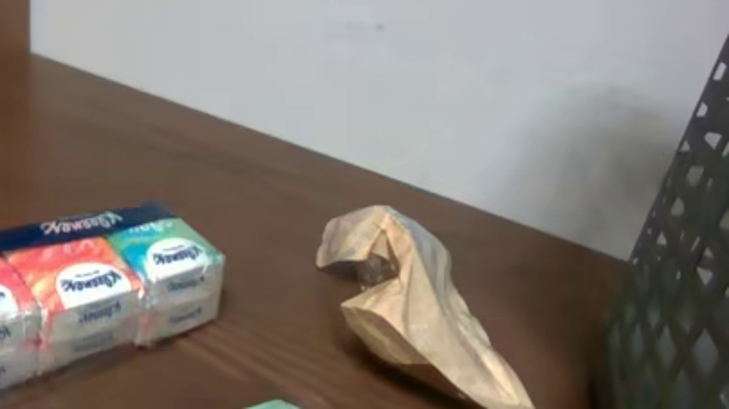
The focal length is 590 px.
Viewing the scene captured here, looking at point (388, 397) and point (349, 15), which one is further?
point (349, 15)

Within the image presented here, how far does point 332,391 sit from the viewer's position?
0.34 metres

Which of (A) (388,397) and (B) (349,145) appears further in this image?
(B) (349,145)

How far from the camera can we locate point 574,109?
1.880 feet

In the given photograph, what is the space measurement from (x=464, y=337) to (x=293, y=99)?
348 mm

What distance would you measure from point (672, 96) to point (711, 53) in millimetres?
44

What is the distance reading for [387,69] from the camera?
0.60 m

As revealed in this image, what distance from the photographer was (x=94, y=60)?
67.7cm

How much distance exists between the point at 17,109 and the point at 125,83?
5.73 inches

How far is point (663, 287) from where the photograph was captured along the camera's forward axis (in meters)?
0.33

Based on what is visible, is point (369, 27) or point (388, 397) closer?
point (388, 397)

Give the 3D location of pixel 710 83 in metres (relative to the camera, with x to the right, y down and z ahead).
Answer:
(0.199, -0.069, 0.359)

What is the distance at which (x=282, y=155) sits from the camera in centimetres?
62.0

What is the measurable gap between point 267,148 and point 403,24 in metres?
0.18

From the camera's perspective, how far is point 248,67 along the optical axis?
2.084ft

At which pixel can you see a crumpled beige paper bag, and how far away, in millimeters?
[423, 316], 354 millimeters

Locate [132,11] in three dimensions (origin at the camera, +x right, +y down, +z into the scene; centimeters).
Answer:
(-25.7, -21.3, 64.1)

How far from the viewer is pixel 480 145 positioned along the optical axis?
60.8 cm
